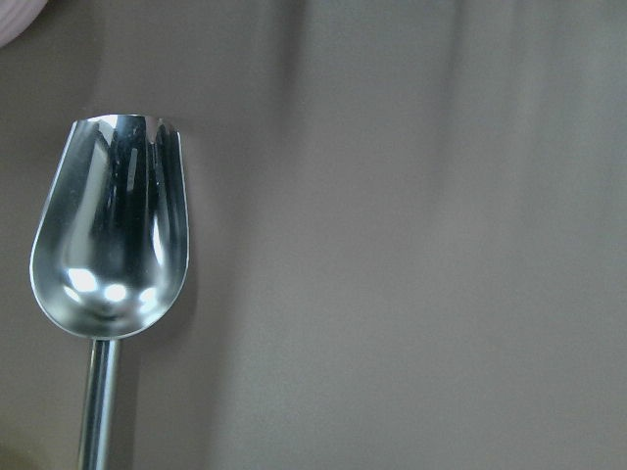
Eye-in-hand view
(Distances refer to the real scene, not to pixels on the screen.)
Q: How much distance lies between the spot at pixel (x=311, y=413) and the spot at pixel (x=277, y=348), point to point?
A: 5.5 cm.
Q: From the camera, how far is the spot at pixel (x=393, y=50)?
A: 31.6 cm.
Q: Need depth of the spot at pixel (x=171, y=58) from the camera.
A: 31.4 cm.
Q: Could you estimate how far the spot at pixel (x=277, y=348) is from the camera?
A: 33.1 cm.
Q: Depth to the spot at pixel (x=311, y=413), please.
A: 33.5 cm.
